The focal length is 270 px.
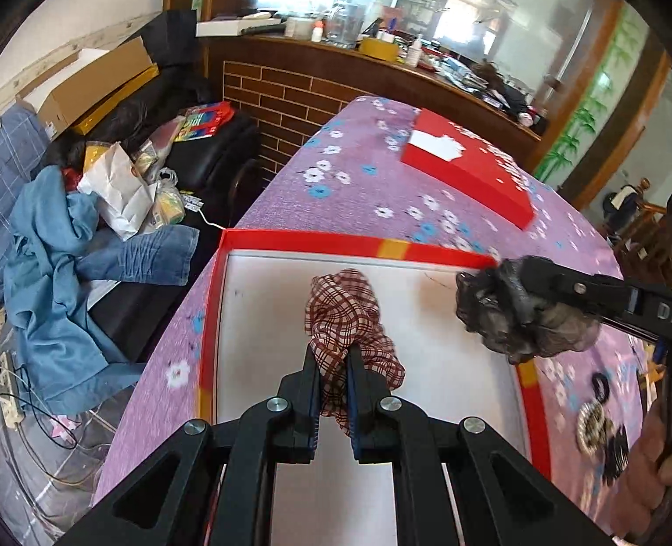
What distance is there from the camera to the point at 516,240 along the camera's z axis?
33.5cm

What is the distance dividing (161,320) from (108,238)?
0.831 feet

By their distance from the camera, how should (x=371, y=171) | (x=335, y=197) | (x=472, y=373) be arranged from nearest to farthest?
(x=472, y=373) < (x=335, y=197) < (x=371, y=171)

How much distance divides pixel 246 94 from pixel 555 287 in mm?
1023

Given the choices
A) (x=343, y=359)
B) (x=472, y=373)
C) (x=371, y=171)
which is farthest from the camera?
(x=371, y=171)

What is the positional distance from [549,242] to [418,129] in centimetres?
30.6

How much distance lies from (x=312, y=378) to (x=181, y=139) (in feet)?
2.901

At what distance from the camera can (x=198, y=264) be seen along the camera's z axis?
65.8 cm

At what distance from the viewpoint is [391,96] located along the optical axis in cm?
62.7

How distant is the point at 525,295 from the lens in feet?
0.396

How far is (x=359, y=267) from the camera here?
0.227m

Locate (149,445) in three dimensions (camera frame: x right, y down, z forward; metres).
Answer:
(-0.124, 0.113, 0.119)

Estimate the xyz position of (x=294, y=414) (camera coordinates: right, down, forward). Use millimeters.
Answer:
(-13, 45, 77)

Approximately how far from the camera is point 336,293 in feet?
0.440

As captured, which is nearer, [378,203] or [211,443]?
[211,443]

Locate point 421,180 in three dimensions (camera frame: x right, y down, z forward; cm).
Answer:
(12.0, -13.0, 35.1)

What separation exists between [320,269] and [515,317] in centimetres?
14.6

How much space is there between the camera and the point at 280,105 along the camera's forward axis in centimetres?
76.4

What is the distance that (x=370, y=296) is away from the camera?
0.473ft

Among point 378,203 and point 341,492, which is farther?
point 378,203

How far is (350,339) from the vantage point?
119 millimetres

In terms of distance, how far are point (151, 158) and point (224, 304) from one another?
730 mm

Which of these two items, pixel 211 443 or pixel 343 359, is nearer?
pixel 211 443
